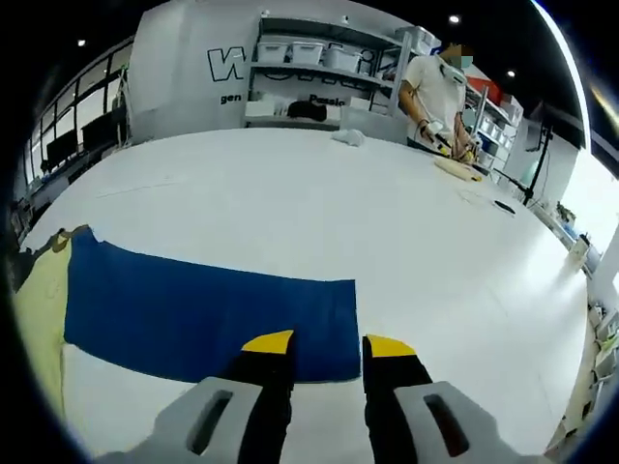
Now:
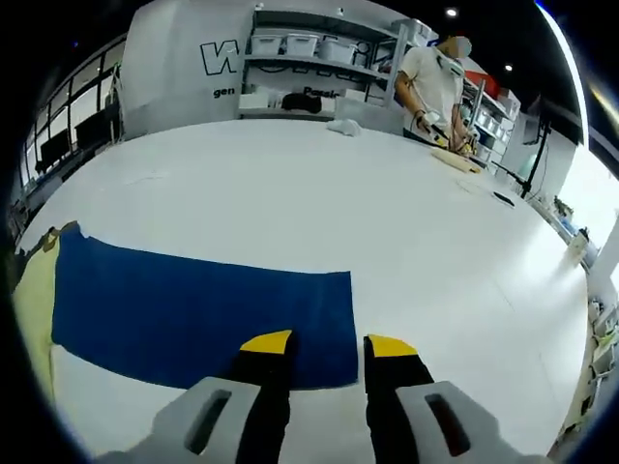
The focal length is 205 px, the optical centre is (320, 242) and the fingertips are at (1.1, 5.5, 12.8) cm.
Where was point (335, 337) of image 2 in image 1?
[338, 337]
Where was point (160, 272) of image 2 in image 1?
[170, 276]
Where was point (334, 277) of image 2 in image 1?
[338, 285]
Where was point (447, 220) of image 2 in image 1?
[446, 230]
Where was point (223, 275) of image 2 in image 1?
[232, 280]
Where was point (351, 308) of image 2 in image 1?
[354, 312]
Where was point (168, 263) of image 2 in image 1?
[179, 268]
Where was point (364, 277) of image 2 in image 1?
[366, 284]
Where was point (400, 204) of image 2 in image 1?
[402, 215]
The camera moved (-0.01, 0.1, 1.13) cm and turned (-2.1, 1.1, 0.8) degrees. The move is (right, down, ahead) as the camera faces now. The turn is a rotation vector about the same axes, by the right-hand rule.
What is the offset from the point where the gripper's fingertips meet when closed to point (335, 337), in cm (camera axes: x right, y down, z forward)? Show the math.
In image 1: (338, 337)
Lens distortion: small
With the camera's turn undone = (338, 337) rotated by (2.1, -1.1, -0.8) degrees = (335, 328)
Shift in y = 328 − 337 = -9 px, too small to triangulate
Estimated depth ≈ 12.7 cm
Right of the camera ≈ 1.0 cm
Down from the camera ≈ 6.4 cm
Offset = (right, down, depth) − fingertips = (1.0, 6.4, 12.7) − (1.1, 5.5, 12.8) = (-0.1, 0.9, -0.1) cm
Between the fingers? yes
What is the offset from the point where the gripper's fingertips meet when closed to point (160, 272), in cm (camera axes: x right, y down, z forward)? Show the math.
In image 1: (170, 276)
Lens distortion: too large to triangulate
Estimated depth ≈ 13.8 cm
Right of the camera ≈ -14.1 cm
Down from the camera ≈ 2.6 cm
Offset = (right, down, depth) − fingertips = (-14.1, 2.6, 13.8) − (1.1, 5.5, 12.8) = (-15.2, -2.9, 1.0) cm
Between the fingers? no
